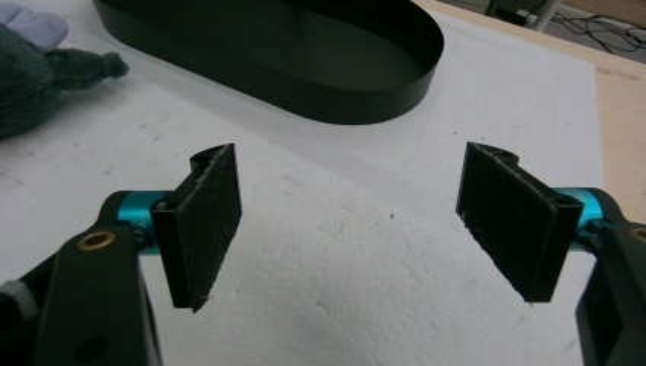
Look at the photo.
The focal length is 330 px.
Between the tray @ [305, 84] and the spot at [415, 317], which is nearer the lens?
the spot at [415, 317]
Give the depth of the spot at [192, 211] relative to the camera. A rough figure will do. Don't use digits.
eight centimetres
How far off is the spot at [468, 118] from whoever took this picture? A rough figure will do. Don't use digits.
twenty-four centimetres
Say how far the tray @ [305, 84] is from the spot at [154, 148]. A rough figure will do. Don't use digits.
ten centimetres
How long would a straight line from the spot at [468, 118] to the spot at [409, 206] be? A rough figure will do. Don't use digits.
ten centimetres
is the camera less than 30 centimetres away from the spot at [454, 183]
yes
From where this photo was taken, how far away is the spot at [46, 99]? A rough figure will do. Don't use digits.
eighteen centimetres
